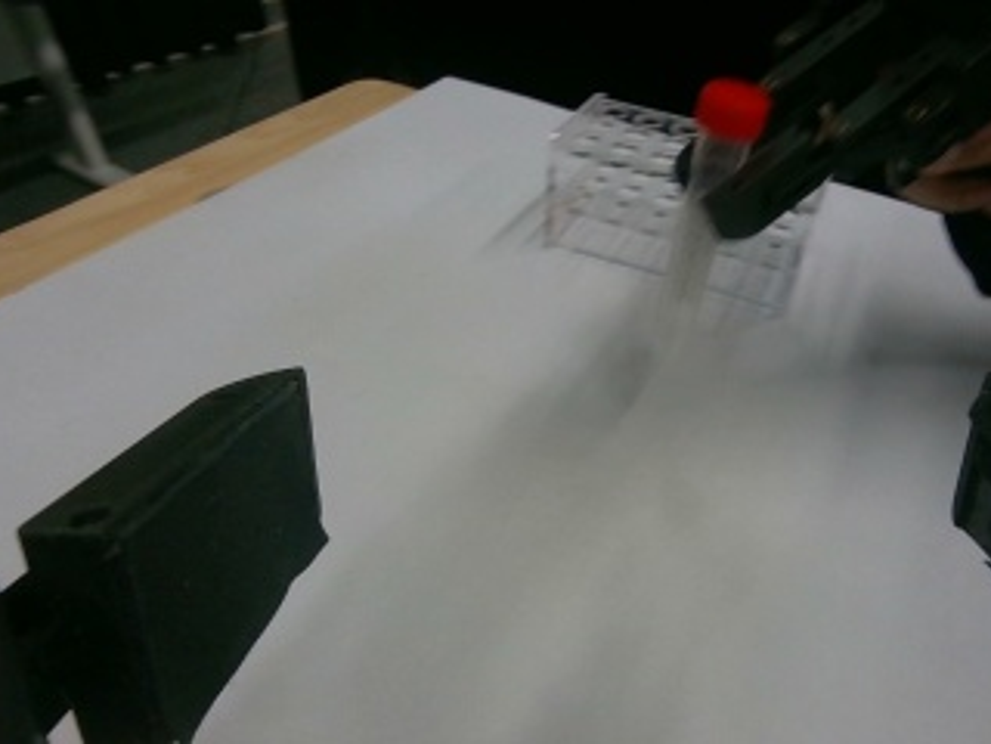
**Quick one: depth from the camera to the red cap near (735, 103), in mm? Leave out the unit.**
202

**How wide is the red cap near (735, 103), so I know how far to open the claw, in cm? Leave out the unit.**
2.2

